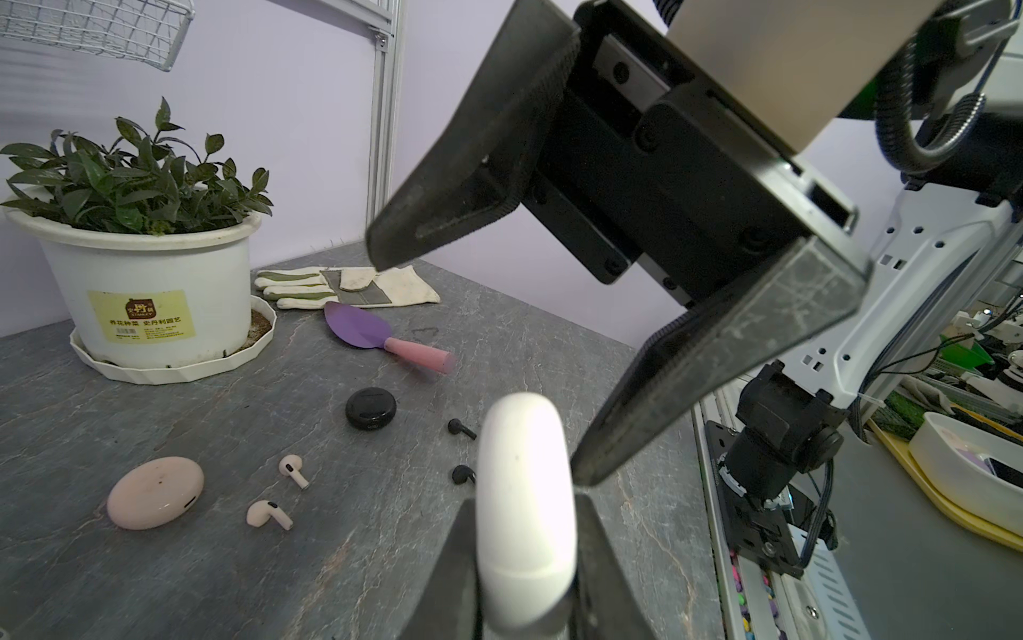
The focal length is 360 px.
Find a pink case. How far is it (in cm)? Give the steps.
Location: (155, 492)
Edges: (141, 465), (169, 521)
Span in pixels = sqrt((169 - 141)^2 + (521 - 465)^2) = 63 px
Real span: about 4.6 cm
Distance from the camera = focal length * real span / span in pixels = 360 * 4.6 / 63 = 26.3 cm
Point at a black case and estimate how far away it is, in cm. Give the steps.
Location: (370, 408)
Edges: (344, 409), (396, 409)
Span in pixels = 396 - 344 = 52 px
Real span: about 5.1 cm
Distance from the camera = focal length * real span / span in pixels = 360 * 5.1 / 52 = 35.3 cm
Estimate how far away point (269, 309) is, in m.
0.462
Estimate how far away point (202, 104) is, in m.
0.467
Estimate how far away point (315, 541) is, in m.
0.270
